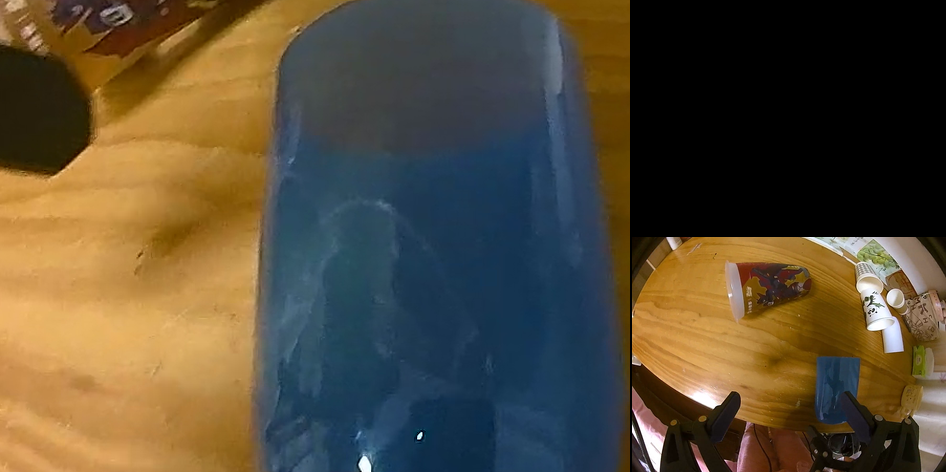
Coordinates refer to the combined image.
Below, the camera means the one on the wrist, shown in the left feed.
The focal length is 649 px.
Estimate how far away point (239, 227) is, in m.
0.19
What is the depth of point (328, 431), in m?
0.10
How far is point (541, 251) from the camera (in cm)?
10.0
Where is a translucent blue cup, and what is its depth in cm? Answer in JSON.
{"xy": [438, 275], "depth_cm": 9.8}
